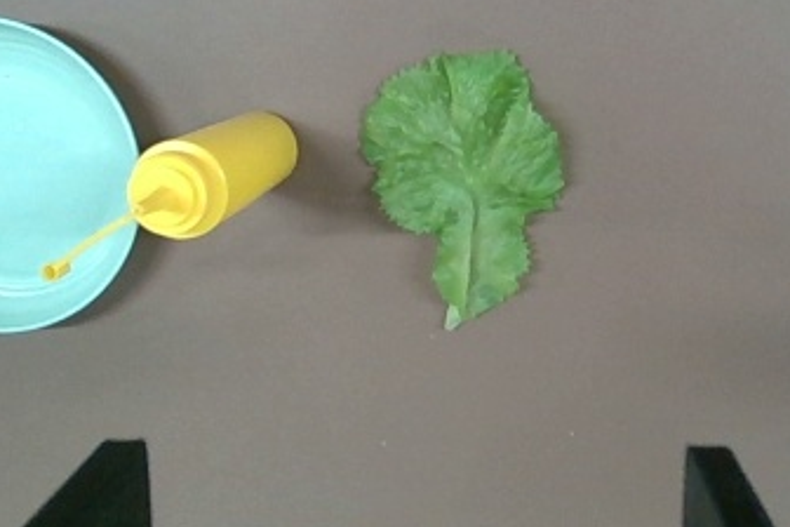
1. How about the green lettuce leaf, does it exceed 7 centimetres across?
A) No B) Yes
B) Yes
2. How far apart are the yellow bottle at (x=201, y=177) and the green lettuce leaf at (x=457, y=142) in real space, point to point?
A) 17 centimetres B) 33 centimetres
A) 17 centimetres
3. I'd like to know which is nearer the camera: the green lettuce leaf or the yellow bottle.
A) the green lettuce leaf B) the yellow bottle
B) the yellow bottle
